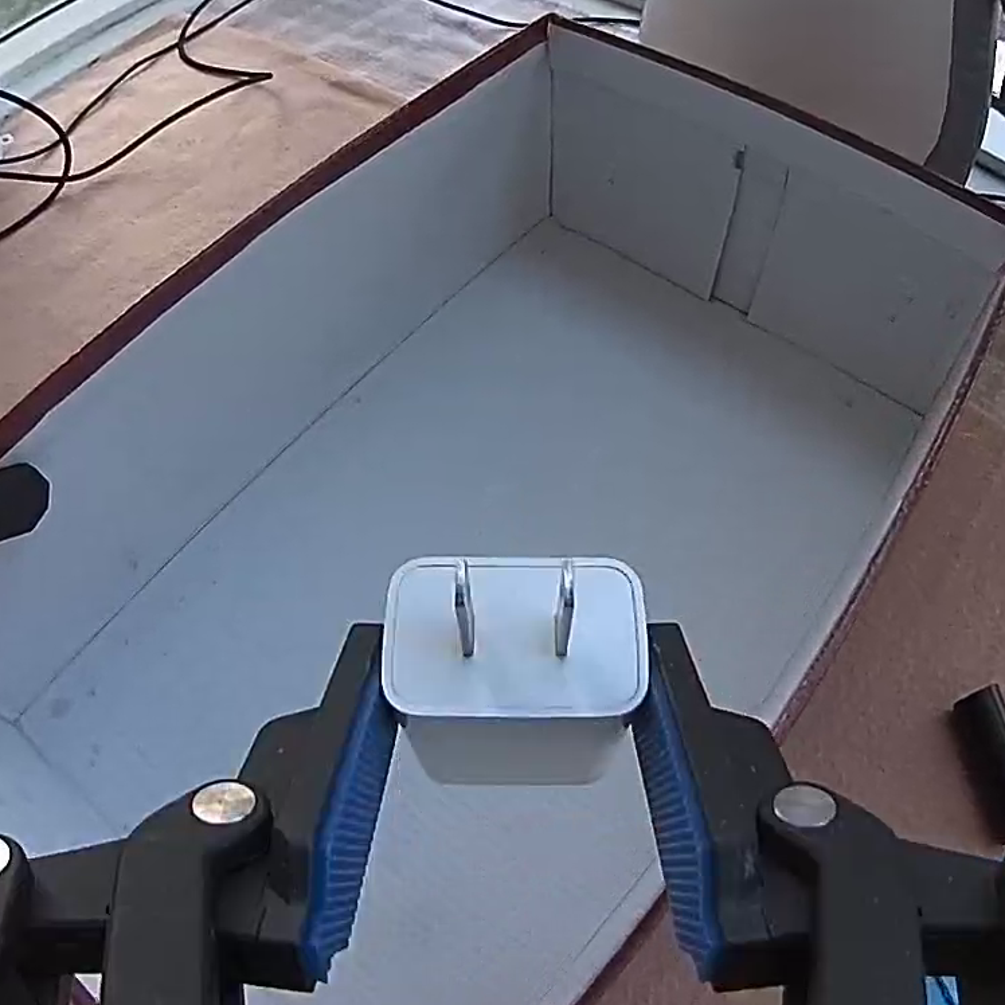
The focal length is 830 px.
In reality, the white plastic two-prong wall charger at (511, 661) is 3.5 cm wide.
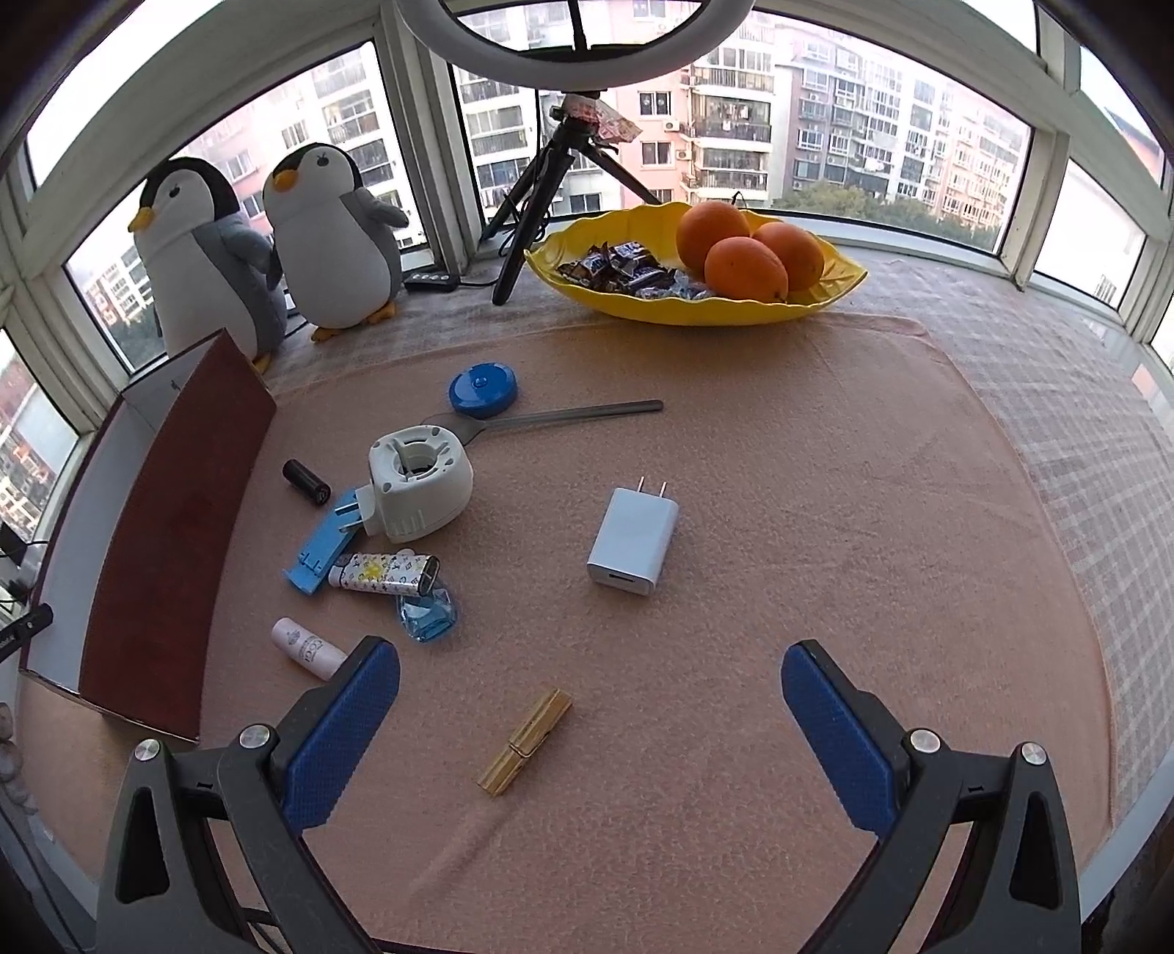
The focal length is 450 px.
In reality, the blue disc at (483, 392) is 5.0 cm wide.
